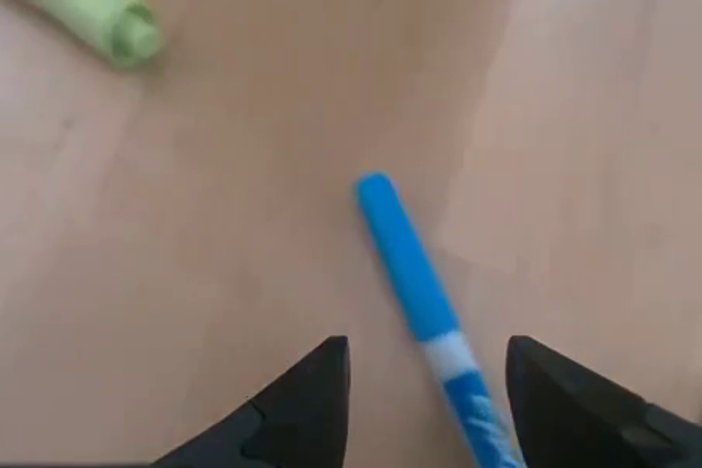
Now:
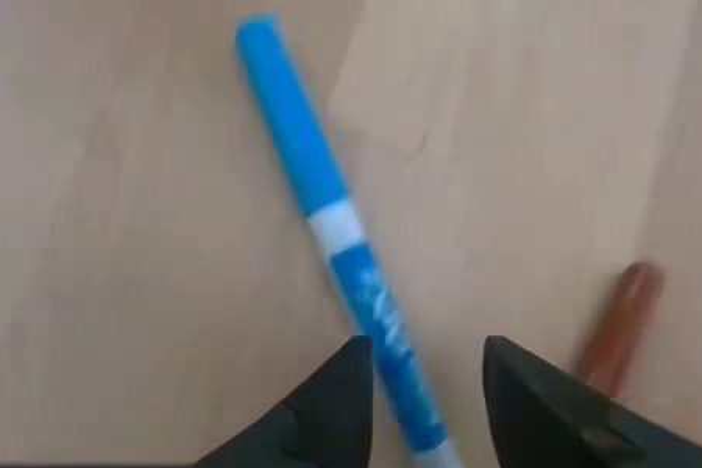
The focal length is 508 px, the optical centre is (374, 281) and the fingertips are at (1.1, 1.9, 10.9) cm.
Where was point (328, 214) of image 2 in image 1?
[440, 343]
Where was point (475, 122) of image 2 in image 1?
[569, 247]
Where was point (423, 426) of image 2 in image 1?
out of view
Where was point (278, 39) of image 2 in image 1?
[392, 187]
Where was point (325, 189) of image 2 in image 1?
[436, 320]
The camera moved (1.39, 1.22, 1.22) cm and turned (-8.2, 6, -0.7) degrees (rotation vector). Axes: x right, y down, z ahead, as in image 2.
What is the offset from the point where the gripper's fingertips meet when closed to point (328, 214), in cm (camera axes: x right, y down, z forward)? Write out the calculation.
Same point in image 1: (440, 343)
Lens distortion: small
Corrected for the turn = (440, 343) rotated by (8.2, -6, 0.7) degrees = (386, 270)
Shift in x = 386 - 328 = 58 px
Pixels from centre = 386 - 374 = 12 px
Depth = (focal length * move right - pixels from centre * move ahead) / shift = (508 * 1.39 - 12 * 1.22) / 58 = (706.12 - 14.64) / 58 = 691.48 / 58 = 11.9 cm
Right of the camera = (x - centre x) * depth / focal length = (328 - 374) * 11.9 / 508 = -1.1 cm
Down from the camera = (y - centre y) * depth / focal length = (214 - 281) * 11.9 / 508 = -1.6 cm
Offset = (right, down, depth) - fingertips = (-1.1, -1.6, 11.9) - (1.1, 1.9, 10.9) = (-2.2, -3.5, 1.0) cm
Between the fingers? no
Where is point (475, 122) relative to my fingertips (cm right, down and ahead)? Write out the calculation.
Same point in image 1: (569, 247)
Lens distortion: small
Corrected for the turn = (569, 247) rotated by (8.2, -6, 0.7) degrees = (514, 177)
Shift in y = 177 - 122 = 55 px
Pixels from centre = 177 - 281 = -104 px
Depth = (focal length * move down - pixels from centre * move ahead) / shift = (508 * 1.22 - (-104) * 1.22) / 55 = (619.76 - (-126.88)) / 55 = 746.64 / 55 = 13.6 cm
Right of the camera = (x - centre x) * depth / focal length = (475 - 374) * 13.6 / 508 = 2.7 cm
Down from the camera = (y - centre y) * depth / focal length = (122 - 281) * 13.6 / 508 = -4.3 cm
Offset = (right, down, depth) - fingertips = (2.7, -4.3, 13.6) - (1.1, 1.9, 10.9) = (1.6, -6.2, 2.7) cm
Between the fingers? no
